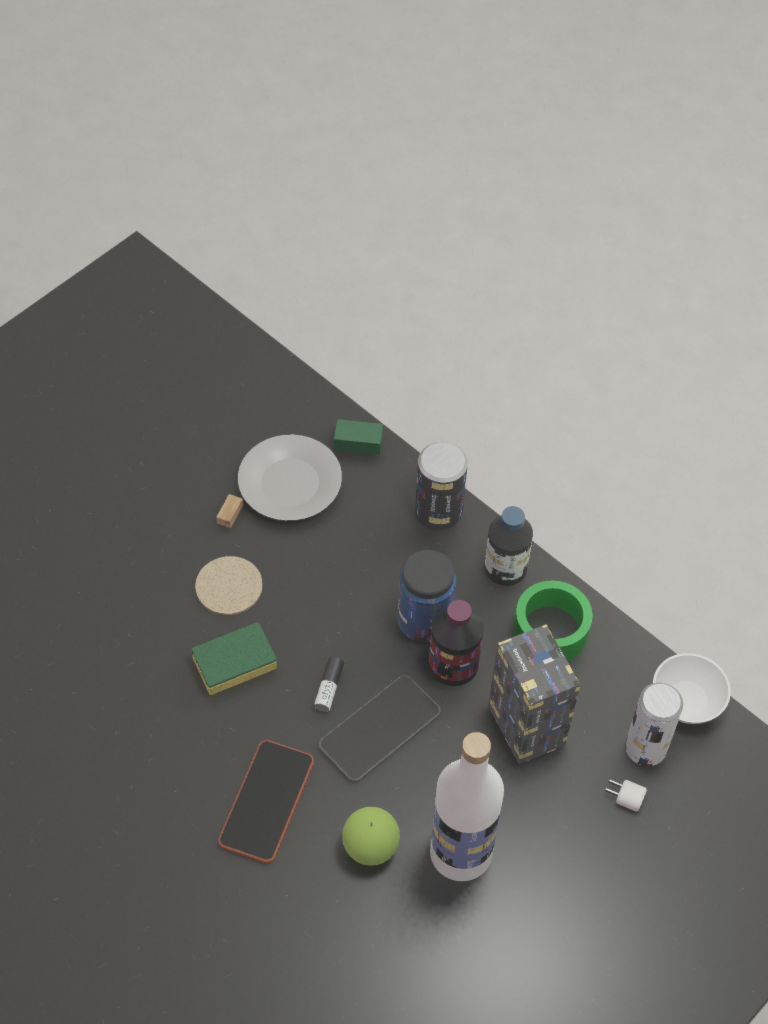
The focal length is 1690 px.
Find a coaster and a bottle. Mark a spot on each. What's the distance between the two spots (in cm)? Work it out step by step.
Coaster: pixel (229, 585), depth ≈ 226.4 cm
Bottle: pixel (455, 644), depth ≈ 210.8 cm
Gap in the image plane ≈ 30.4 cm
Depth gap = 226.4 - 210.8 = 15.6 cm
Distance = √(gap in the image plane² + depth gap²) = √(30.4² + 15.6²) = 34.2 cm
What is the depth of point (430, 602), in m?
2.13
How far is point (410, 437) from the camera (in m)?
3.35
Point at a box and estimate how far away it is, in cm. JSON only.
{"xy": [533, 693], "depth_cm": 200.0}
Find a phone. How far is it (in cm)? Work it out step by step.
Position in the image: (266, 801)
Opposite edges: (243, 855), (288, 747)
Size in the image = √((288 - 243)² + (855 - 747)²) = 117 px
True size ≈ 15.0 cm
Distance = focal length × true size / size in the image = 1690 × 15.0 / 117 = 216.7 cm
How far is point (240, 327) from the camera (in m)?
2.51
